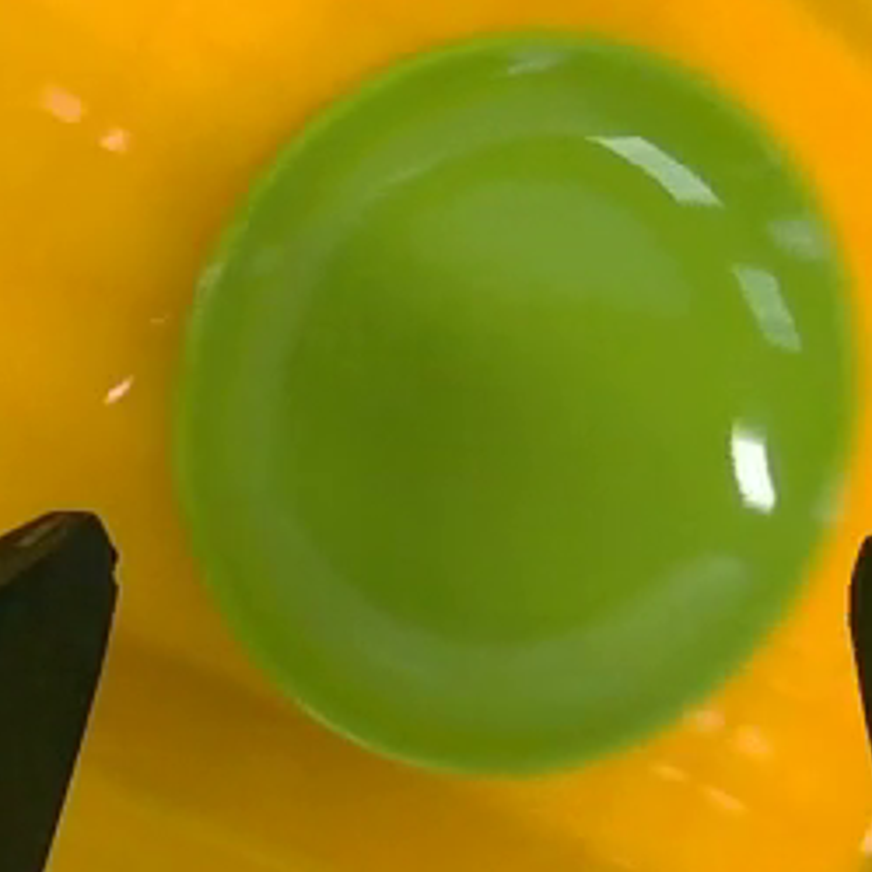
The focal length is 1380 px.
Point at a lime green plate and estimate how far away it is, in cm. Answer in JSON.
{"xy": [516, 386], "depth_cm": 28.1}
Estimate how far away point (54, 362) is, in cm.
24.9
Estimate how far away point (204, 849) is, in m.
0.271
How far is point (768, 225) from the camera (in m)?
0.293
